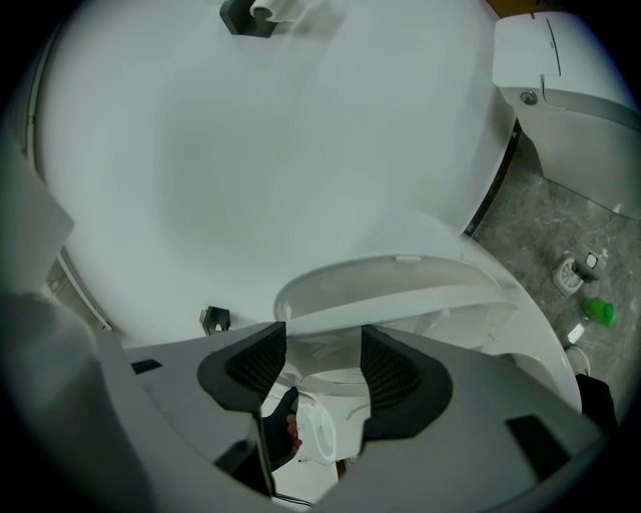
From the camera's viewpoint, is the spot at [346, 272] closer in than the spot at [436, 136]?
yes
What's the z-distance of the spot at [288, 299] from the camera? A rough figure will do.
about 8 inches
Report the depth value at the spot at [235, 181]. A rough figure will do.
about 13 inches
Please verify whether the lens is less than 3 inches from the spot at [334, 292].
no
Which sits in front relative to the camera, the spot at [450, 280] or the spot at [370, 341]?
the spot at [370, 341]
